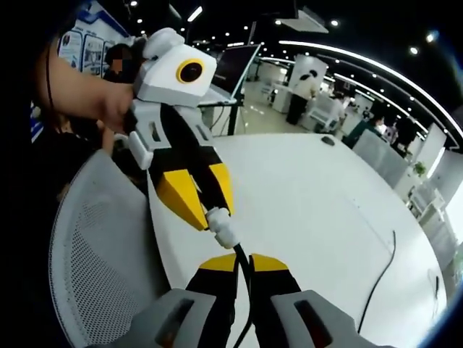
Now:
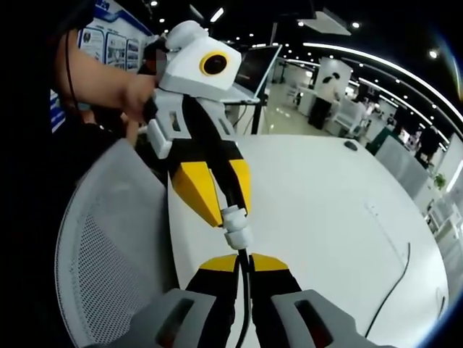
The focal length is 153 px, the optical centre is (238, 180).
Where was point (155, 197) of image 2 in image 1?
[138, 207]
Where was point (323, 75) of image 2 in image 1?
[298, 72]
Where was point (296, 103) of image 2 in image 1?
[271, 100]
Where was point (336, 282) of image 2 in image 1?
[325, 274]
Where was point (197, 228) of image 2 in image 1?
[183, 233]
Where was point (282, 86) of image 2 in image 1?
[256, 84]
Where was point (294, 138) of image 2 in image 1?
[271, 137]
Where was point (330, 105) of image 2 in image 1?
[306, 101]
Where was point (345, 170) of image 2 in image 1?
[323, 165]
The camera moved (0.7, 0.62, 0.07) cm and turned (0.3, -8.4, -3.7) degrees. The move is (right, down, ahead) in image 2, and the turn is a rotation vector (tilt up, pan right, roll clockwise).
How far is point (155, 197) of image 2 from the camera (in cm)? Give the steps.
In image 1: (138, 207)
Lens distortion: too large to triangulate
Depth by eye: about 30.7 cm
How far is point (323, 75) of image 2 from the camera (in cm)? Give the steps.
In image 1: (298, 72)
Lens distortion: too large to triangulate
Depth by eye: about 377.1 cm
